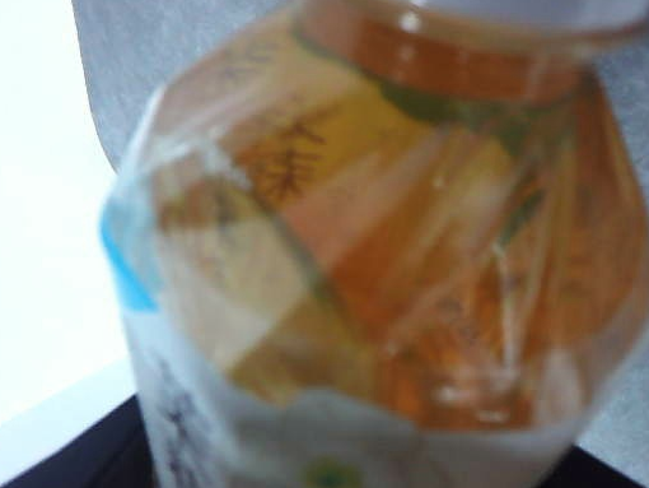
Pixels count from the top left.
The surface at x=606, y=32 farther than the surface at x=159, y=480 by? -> around 0.129m
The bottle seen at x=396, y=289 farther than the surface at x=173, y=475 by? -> around 0.146m
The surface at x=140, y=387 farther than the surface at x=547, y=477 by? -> around 0.026m
